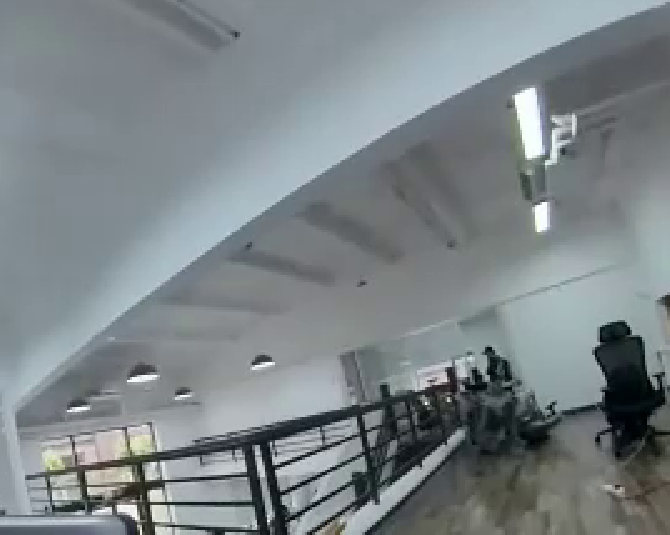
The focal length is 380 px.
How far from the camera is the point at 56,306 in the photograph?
11.490ft

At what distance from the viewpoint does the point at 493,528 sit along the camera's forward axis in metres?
2.193

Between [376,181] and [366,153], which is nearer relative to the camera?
[366,153]

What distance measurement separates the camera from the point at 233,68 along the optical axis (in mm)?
2451

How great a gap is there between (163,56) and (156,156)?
2.439 feet

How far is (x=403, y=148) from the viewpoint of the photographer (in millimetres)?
1954

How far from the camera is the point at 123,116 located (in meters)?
2.706

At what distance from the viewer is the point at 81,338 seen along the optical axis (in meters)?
3.006

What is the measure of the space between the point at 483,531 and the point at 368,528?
0.865 m

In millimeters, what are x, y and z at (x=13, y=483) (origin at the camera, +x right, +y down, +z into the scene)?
(-4399, 2779, 3312)

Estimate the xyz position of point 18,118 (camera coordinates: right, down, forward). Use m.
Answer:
(-2.177, -1.306, 2.233)

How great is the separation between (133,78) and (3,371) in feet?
14.908

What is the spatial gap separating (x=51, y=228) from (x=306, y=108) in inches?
118.67

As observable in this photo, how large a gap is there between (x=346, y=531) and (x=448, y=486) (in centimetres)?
150.0

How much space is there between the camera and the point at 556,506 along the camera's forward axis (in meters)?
2.345

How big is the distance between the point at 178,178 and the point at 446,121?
174.4cm

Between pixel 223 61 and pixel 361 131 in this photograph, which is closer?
pixel 361 131

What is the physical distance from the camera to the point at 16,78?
199.7 centimetres

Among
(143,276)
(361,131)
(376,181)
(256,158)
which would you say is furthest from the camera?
(376,181)

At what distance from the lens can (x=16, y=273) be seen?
3629 mm

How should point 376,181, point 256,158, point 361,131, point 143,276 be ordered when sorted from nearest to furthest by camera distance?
point 361,131
point 256,158
point 143,276
point 376,181

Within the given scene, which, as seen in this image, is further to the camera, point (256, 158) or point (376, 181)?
point (376, 181)

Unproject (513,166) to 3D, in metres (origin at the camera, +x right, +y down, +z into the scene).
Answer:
(2.284, -1.350, 5.070)
